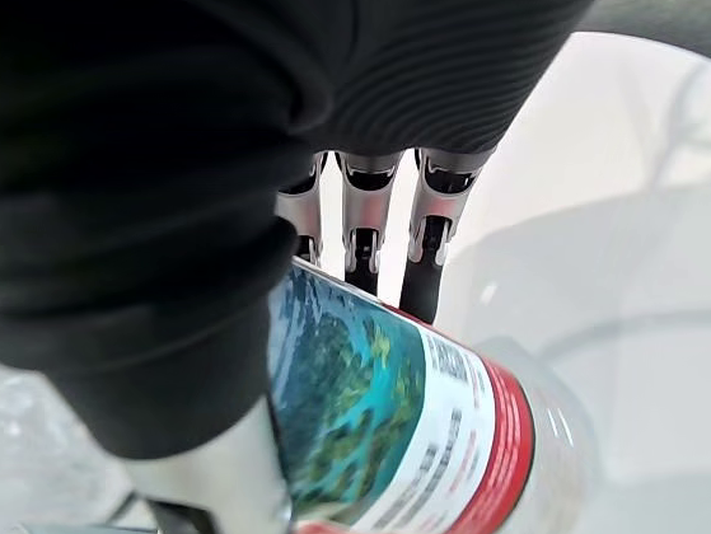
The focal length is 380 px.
**Question:** Does the surface at (207, 443) sit beyond the 4 inches mark from the camera? (yes/no)
**Answer:** No.

**Question:** I'd like the distance from the camera to the surface at (433, 440).
**Answer:** 3.7 inches.

**Question:** Camera distance of the surface at (394, 518)?
**Answer:** 3.6 inches.

**Question:** Work out how far the surface at (309, 449) is from the surface at (207, 443).
**Answer:** 1.0 inches.

**Question:** In this image, which is closer: the surface at (309, 449) or the surface at (485, 384)?
**Answer:** The surface at (309, 449).

**Question:** how far is the surface at (485, 384) from the surface at (200, 451) in real life
**Answer:** 3.1 inches.

**Question:** Distance of the surface at (394, 518) relative to the surface at (384, 130)?
**Answer:** 3.5 inches.

**Question:** Estimate the camera's range to the surface at (200, 451).
**Answer:** 2.4 inches.

